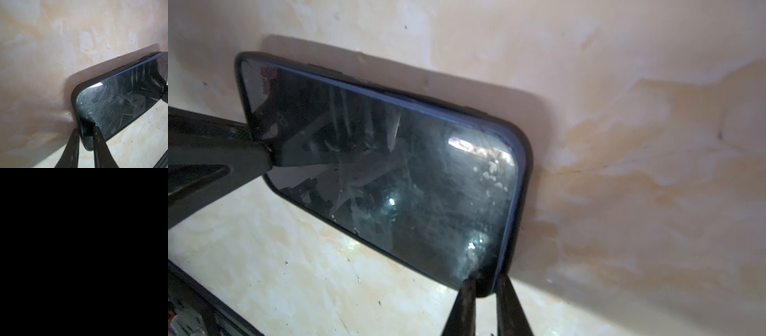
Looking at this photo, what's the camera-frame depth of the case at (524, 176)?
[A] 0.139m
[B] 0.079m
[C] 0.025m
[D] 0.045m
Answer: [B] 0.079m
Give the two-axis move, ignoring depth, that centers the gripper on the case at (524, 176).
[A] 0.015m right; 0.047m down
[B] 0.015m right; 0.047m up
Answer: [B] 0.015m right; 0.047m up
